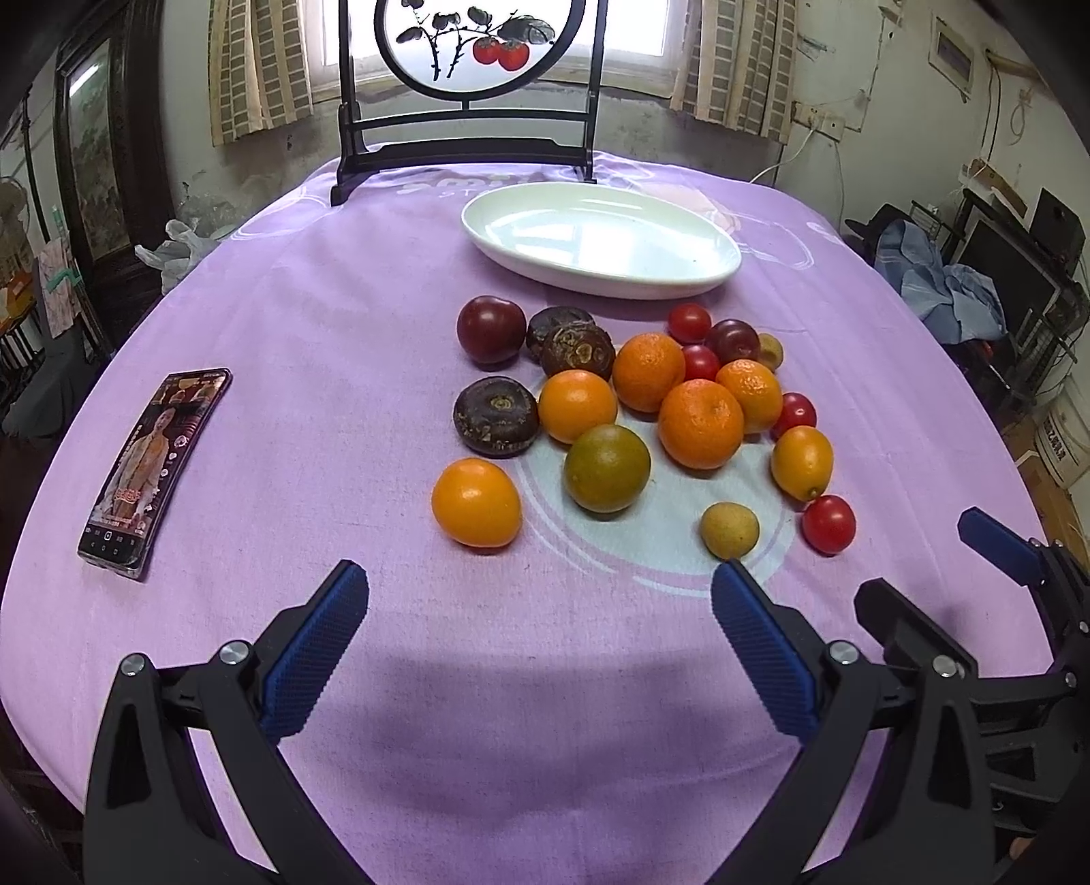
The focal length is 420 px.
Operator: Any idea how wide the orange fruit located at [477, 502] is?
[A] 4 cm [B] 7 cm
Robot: [A] 4 cm
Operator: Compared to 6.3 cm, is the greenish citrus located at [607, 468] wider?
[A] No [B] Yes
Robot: [A] No
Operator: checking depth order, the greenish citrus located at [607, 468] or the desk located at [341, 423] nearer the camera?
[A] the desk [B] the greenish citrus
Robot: [B] the greenish citrus
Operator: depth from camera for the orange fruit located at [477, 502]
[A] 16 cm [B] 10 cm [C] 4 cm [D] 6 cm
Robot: [A] 16 cm
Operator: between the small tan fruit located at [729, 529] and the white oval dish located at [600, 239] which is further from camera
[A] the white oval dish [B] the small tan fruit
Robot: [A] the white oval dish
